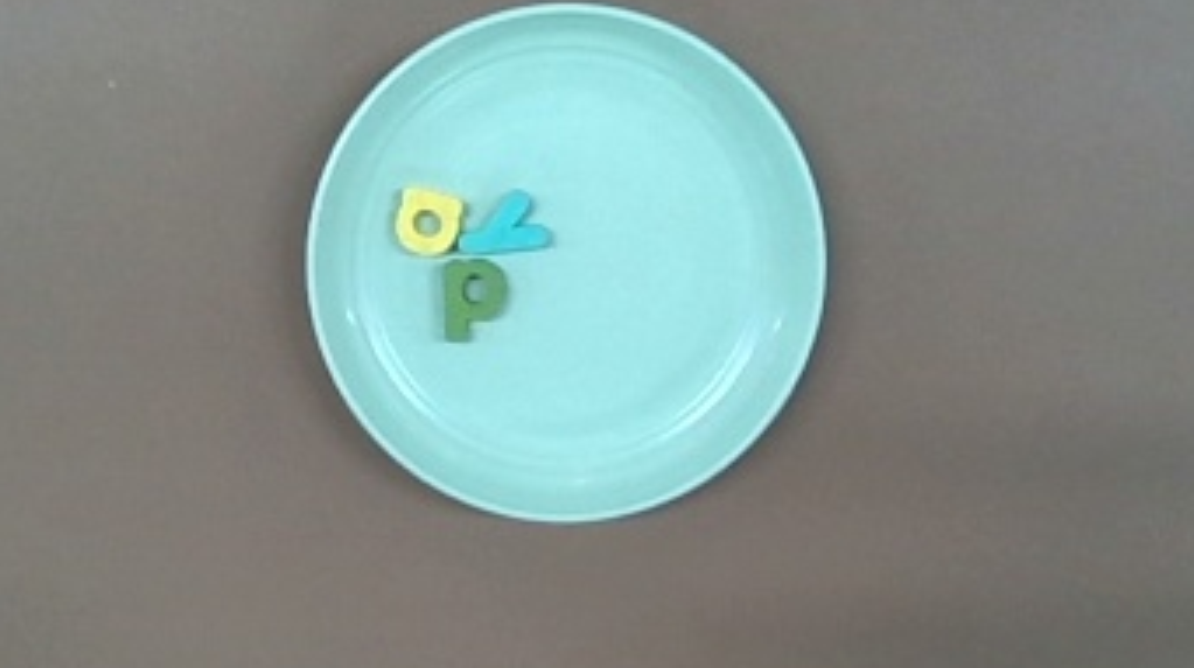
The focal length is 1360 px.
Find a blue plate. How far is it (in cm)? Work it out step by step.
Position in the image: (607, 375)
Edge pixels: (309, 262), (824, 262)
Size in the image = 824 − 309 = 515 px
Real size ≈ 19.8 cm
Depth = focal length × real size / size in the image = 1360 × 19.8 / 515 = 52.3 cm
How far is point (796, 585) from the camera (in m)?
0.57
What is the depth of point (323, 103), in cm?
53.1
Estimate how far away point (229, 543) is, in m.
0.57
